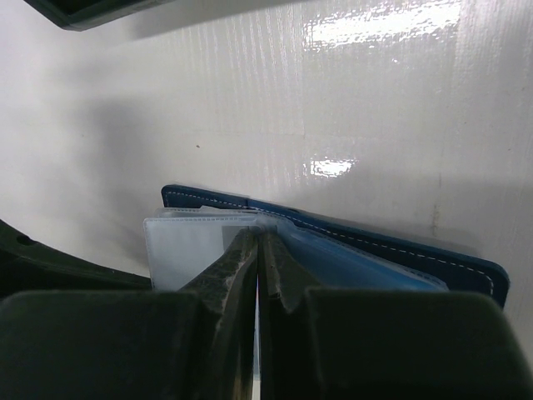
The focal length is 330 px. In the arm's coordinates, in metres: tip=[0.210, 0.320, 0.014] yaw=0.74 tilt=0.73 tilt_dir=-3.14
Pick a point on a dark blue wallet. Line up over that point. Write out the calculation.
Dark blue wallet: at (465, 272)
Going straight down, the gripper lands at: (264, 234)
Offset right in the picture ≈ 0.080 m
Offset up in the picture ≈ 0.014 m (measured in the arm's xy plane; from this camera angle, the point appears below the landing spot)
Picture right, in the arm's axes = (cos(yaw), sin(yaw)) = (cos(0.74), sin(0.74)) = (0.738, 0.674)
Picture up, in the arm's axes = (-sin(yaw), cos(yaw)) = (-0.674, 0.738)
Move = offset right · picture right + offset up · picture up = 0.080 · (0.738, 0.674) + 0.014 · (-0.674, 0.738) = (0.050, 0.064) m
Goal = tip + move = (0.210, 0.320) + (0.050, 0.064) = (0.260, 0.384) m
Distance to move = √(0.050² + 0.064²) = 0.081 m
Already lined up (within 0.02 m)? 0.081 ≥ 0.02, so no
